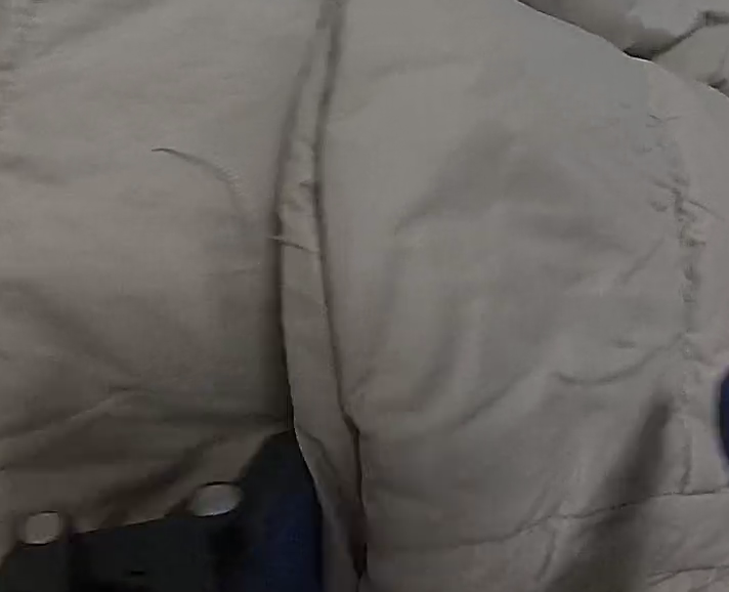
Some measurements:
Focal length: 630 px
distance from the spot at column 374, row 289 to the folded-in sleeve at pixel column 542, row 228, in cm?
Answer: 4.0 centimeters
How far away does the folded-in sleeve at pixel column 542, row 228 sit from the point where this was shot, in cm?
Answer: 12.3 centimeters
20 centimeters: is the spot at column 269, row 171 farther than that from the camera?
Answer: no
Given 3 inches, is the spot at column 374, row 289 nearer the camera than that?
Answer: no
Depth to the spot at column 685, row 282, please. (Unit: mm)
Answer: 138 millimeters
